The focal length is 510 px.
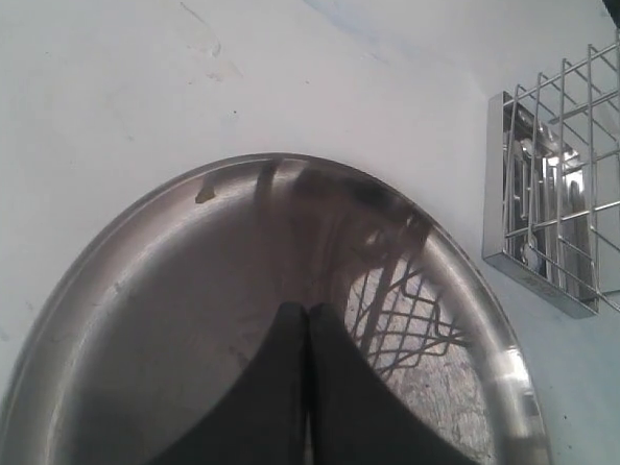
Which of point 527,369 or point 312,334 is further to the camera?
point 527,369

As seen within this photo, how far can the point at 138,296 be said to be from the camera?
0.20 m

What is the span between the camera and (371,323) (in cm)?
26.1

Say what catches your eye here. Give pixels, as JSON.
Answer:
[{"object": "holder", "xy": [565, 217]}]

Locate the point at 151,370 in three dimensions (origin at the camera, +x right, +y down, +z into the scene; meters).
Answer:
(-0.058, 0.050, 0.192)

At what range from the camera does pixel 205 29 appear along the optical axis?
0.28 metres

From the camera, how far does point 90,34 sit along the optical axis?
0.777 ft

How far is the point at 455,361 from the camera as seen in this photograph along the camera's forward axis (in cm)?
28.6

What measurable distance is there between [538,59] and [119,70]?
434 mm

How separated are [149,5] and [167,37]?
20 mm

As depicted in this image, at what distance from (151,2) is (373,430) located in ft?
0.85

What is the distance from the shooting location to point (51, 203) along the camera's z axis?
0.650 feet

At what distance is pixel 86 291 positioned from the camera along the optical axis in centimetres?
18.7

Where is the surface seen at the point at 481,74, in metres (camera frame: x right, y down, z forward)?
(0.146, -0.135, 0.437)

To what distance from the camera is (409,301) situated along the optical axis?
282mm

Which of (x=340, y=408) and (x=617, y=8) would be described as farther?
(x=617, y=8)

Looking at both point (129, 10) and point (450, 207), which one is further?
point (450, 207)

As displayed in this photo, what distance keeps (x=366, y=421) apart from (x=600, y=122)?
0.57 m
